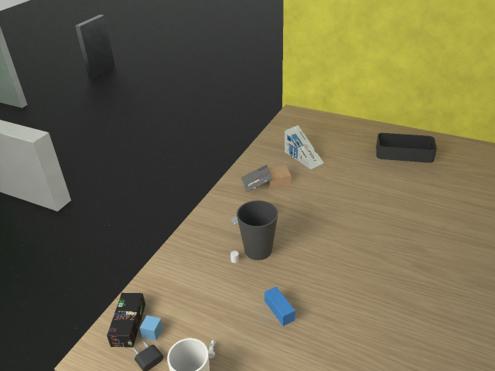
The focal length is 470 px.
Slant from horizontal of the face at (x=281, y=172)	1 degree
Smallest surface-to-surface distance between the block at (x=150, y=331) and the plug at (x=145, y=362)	0.5 inches
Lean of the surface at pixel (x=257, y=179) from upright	67 degrees
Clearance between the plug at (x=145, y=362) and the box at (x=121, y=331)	0.4 inches
